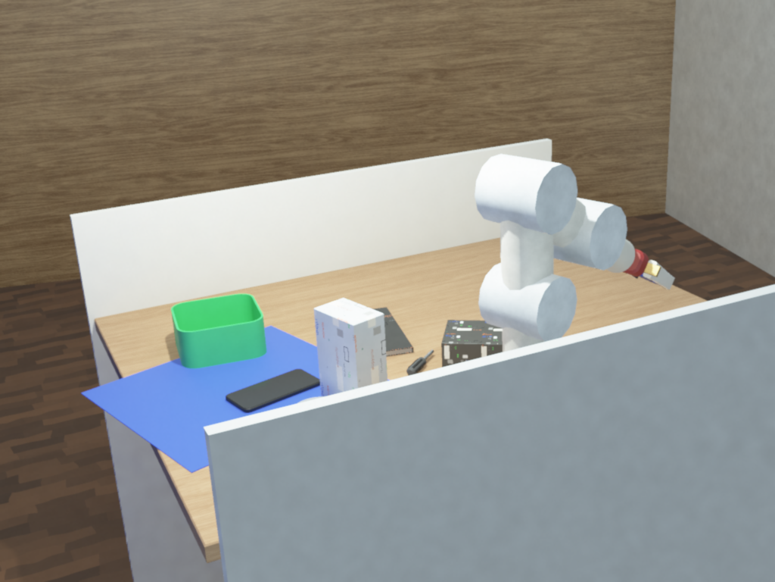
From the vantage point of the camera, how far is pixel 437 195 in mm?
2273

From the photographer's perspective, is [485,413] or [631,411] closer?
[485,413]

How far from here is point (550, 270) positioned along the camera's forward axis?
1.414 meters

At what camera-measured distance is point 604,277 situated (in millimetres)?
2090

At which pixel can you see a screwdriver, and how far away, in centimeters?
[418, 364], 170.4 centimeters

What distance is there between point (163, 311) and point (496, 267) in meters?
0.853

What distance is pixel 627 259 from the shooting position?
1.566 meters

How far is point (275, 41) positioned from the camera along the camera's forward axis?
4725 mm

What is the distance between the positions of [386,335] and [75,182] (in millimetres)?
3350

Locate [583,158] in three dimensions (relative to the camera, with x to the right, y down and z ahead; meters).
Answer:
(1.044, -0.706, 5.244)

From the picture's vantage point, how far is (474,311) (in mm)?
1955

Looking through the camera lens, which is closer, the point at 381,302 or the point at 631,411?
the point at 631,411

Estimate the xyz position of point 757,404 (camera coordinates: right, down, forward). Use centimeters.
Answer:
(51.5, 15.7, 137.1)

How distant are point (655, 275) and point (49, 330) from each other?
332.9cm

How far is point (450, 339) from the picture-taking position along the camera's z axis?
5.591 feet

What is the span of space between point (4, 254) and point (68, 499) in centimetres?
216.1

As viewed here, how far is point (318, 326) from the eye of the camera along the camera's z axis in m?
1.563

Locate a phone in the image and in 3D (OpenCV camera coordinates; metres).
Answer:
(272, 390), at (-0.192, 0.166, 1.649)

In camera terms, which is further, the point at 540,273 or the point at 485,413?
the point at 540,273
